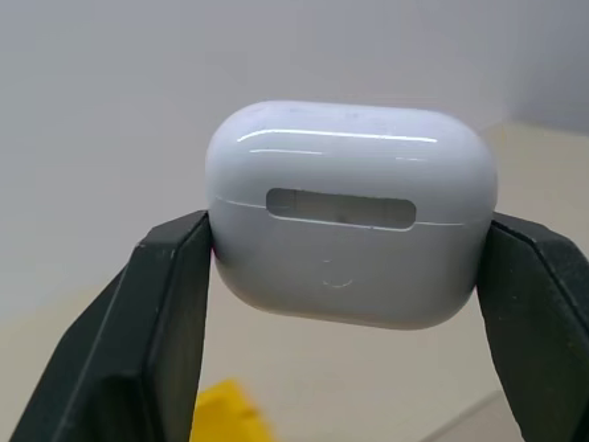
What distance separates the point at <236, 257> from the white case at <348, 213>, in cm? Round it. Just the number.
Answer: 2
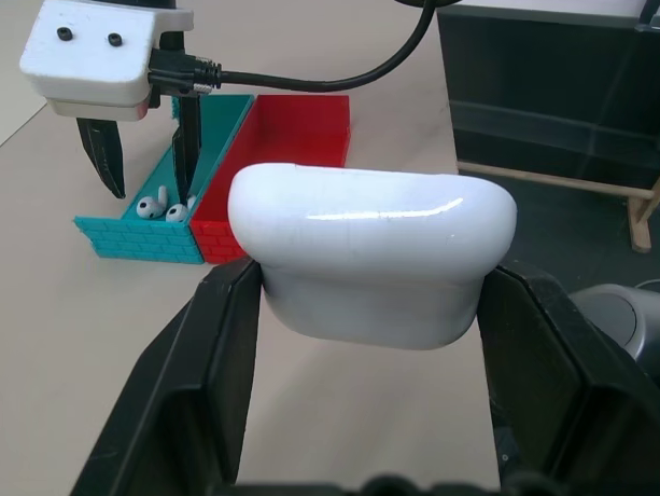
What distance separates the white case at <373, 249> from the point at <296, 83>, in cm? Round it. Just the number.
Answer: 18
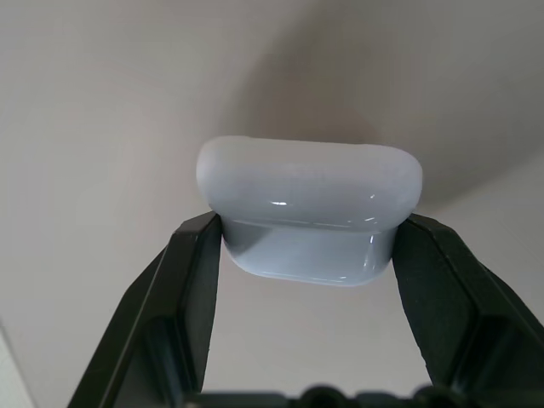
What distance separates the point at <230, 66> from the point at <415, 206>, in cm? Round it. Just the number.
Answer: 6
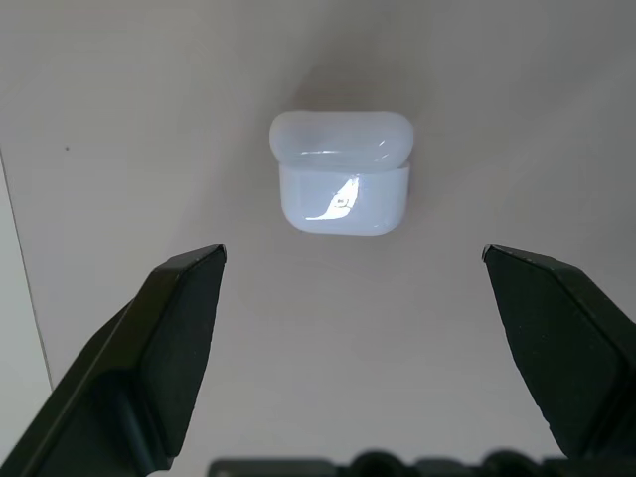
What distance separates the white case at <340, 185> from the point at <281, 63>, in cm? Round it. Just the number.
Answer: 5
